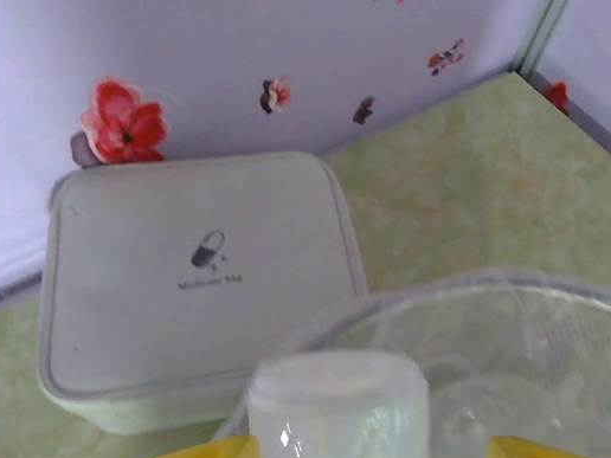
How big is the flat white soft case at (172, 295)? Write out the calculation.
Actual size ≈ 26.0 cm
Edges: (39, 305), (365, 281)
Apparent size = √((365 − 39)² + (305 − 281)²) = 327 px
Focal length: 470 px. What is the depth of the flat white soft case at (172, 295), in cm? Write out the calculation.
Depth = focal length × actual size / apparent size = 470 × 26.0 / 327 = 37.4 cm
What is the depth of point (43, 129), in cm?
37.2
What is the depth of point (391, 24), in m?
0.52
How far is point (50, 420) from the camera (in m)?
0.41
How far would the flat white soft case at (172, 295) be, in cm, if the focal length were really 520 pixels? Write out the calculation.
Depth = focal length × actual size / apparent size = 520 × 26.0 / 327 = 41.3 cm
